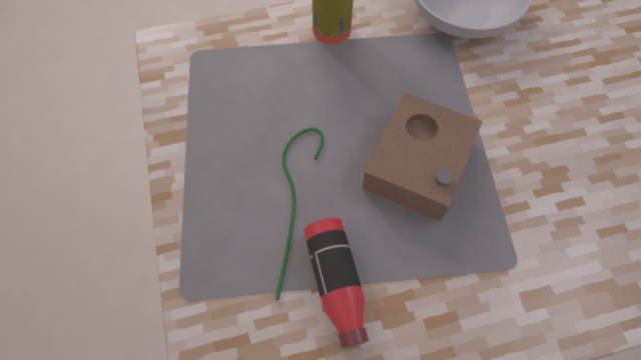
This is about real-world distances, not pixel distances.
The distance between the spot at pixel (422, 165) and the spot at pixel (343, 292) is 0.181 meters.
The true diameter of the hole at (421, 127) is 0.041 meters.
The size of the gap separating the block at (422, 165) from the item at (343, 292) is 0.062 meters.
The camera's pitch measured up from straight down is 27 deg.
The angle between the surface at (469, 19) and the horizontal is 0 deg.
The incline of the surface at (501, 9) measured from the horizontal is 26 deg.
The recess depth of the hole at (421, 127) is 0.013 meters.
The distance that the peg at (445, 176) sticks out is 0.009 meters.
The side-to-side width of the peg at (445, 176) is 0.020 meters.
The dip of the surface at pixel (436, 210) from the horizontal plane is 90 deg.
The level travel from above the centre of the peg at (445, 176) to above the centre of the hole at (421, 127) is 0.076 meters.
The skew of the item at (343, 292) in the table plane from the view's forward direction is 14 deg.
